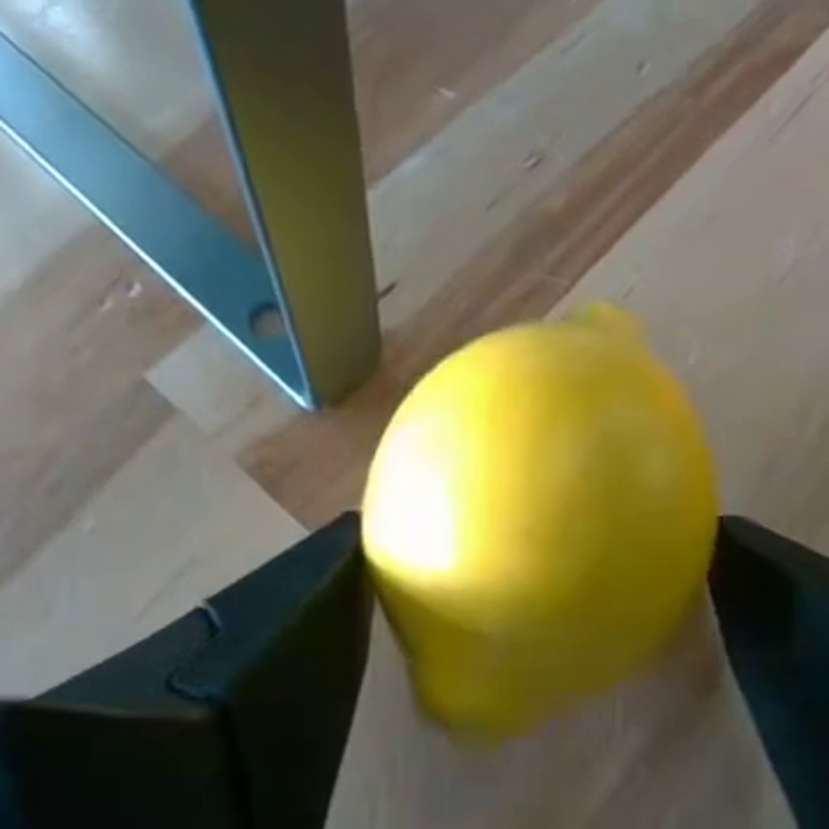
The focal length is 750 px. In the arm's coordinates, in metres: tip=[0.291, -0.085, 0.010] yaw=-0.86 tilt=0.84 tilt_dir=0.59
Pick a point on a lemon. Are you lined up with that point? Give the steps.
Lemon: at (540, 519)
Where the gripper would land if it went straight down: (539, 551)
Gap right in the picture ≈ -0.007 m
Gap up in the picture ≈ -0.007 m, ignoring height (the point only appears above the landing spot because of the viewpoint)
Picture right, in the arm's axes = (cos(yaw), sin(yaw)) = (cos(-0.86), sin(-0.86)) = (0.652, -0.758)
Picture up, in the arm's axes = (-sin(yaw), cos(yaw)) = (0.758, 0.652)
Move = gap right × picture right + gap up × picture up = -0.007 × (0.652, -0.758) + (-0.007) × (0.758, 0.652) = (-0.010, 0.001) m
Goal = tip + move = (0.291, -0.085) + (-0.010, 0.001) = (0.281, -0.084) m
Distance to move = √((-0.010)² + 0.001²) = 0.010 m
Lined up (within 0.02 m)? 0.010 < 0.02, so yes
